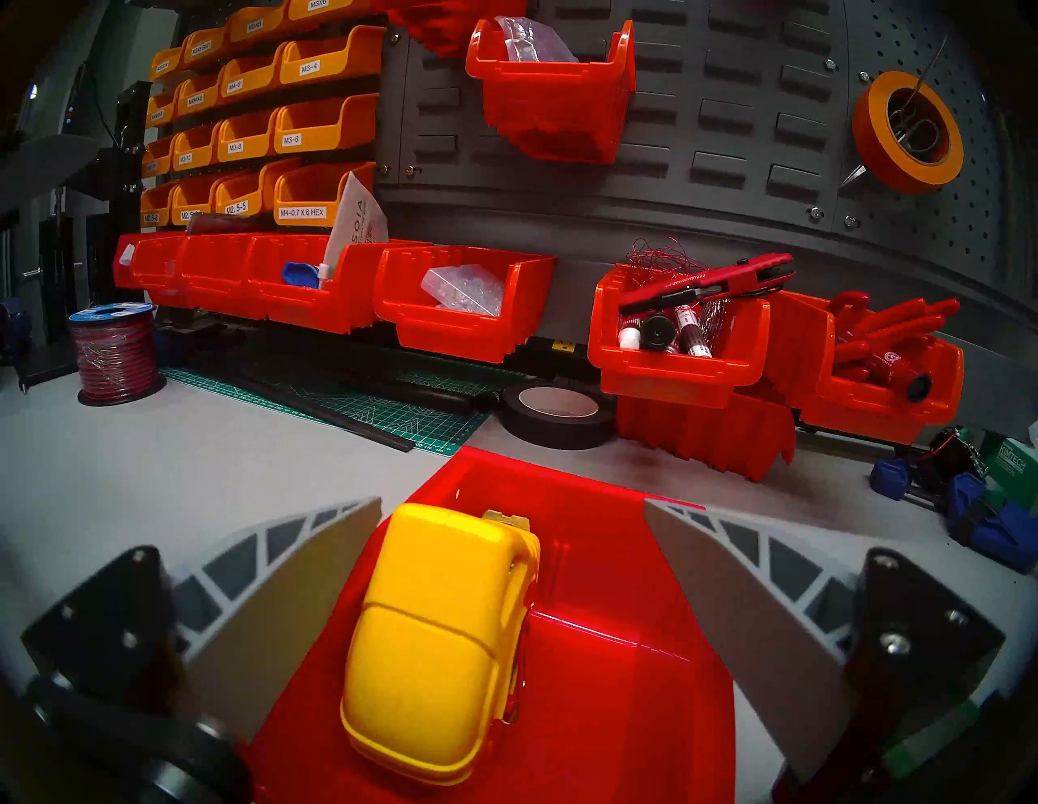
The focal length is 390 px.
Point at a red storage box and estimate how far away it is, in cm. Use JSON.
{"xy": [427, 328], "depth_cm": 27.2}
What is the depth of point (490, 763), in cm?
11.8
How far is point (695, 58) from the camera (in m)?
0.311
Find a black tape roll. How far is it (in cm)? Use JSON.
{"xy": [545, 414], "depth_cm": 35.4}
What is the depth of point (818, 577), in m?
0.061
